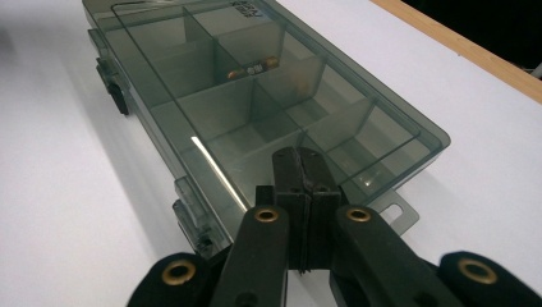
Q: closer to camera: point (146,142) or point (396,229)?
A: Point (396,229).
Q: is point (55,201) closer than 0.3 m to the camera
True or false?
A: True.
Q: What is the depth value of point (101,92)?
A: 0.203 m.
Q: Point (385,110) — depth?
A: 0.171 m.
